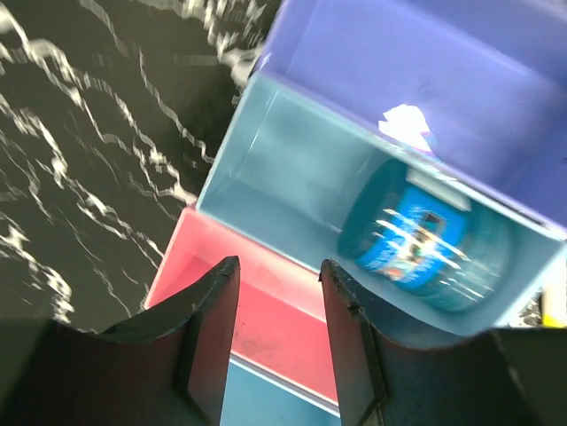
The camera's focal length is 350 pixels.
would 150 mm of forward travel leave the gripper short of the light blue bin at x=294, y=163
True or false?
false
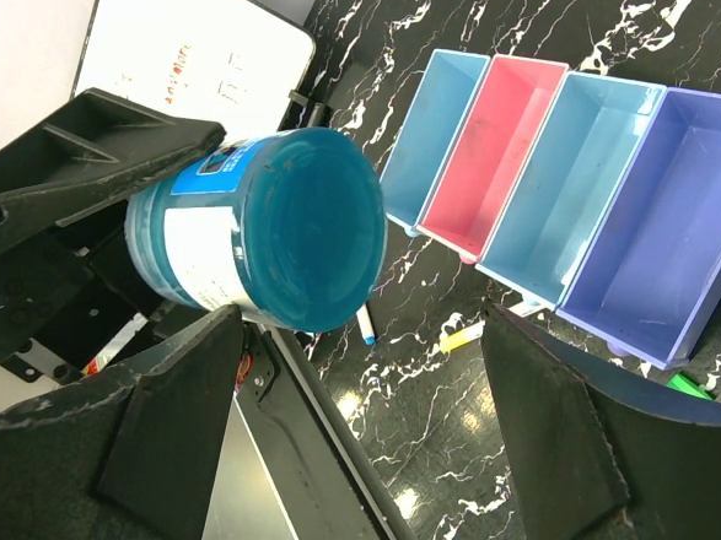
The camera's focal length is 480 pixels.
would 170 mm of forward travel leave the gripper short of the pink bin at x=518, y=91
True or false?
true
